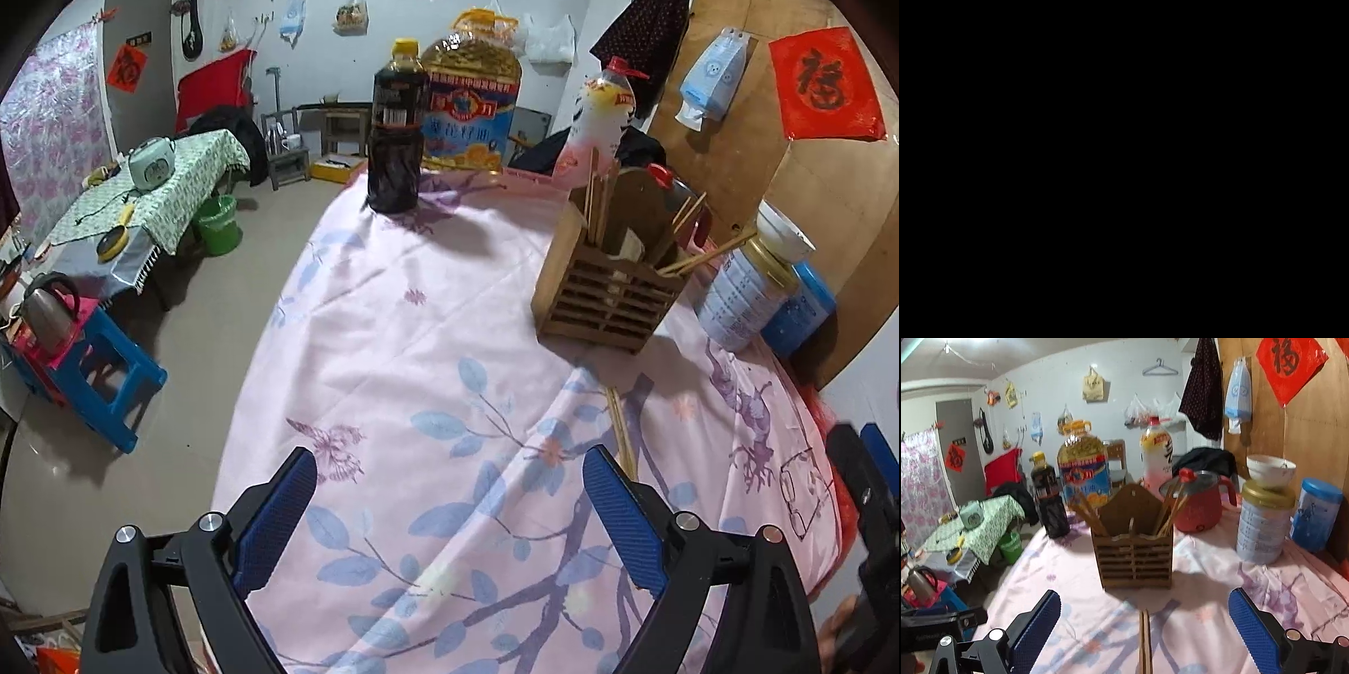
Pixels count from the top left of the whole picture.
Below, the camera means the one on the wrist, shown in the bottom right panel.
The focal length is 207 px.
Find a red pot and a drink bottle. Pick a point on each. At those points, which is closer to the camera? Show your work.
Red pot: at (1198, 506), depth ≈ 50.2 cm
Drink bottle: at (1156, 452), depth ≈ 59.2 cm
Compare the depths: 50.2 < 59.2
Answer: red pot
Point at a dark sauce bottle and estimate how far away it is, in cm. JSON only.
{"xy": [1049, 506], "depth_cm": 55.9}
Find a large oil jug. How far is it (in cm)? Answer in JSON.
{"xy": [1084, 476], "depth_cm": 59.9}
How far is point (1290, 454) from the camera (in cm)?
57.8
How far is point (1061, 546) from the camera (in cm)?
56.8
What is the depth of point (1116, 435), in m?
2.377
